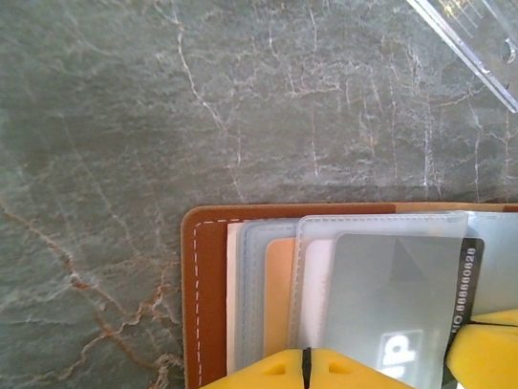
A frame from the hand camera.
(1) Work out how far left or right the grey card at [387, 319] is from the claw. [millimeters] A rough figure will do.
Solution: right: 22 millimeters
(2) I need the approach-axis distance from the fingertips to the grey card at [387, 319]. [millimeters] A rough figure will do.
Solution: 14 millimeters
(3) What vertical offset, in the gripper frame, lies between the grey card at [387, 319] and the gripper's approach axis, in millimeters? A rough figure will do.
Solution: up: 4 millimeters
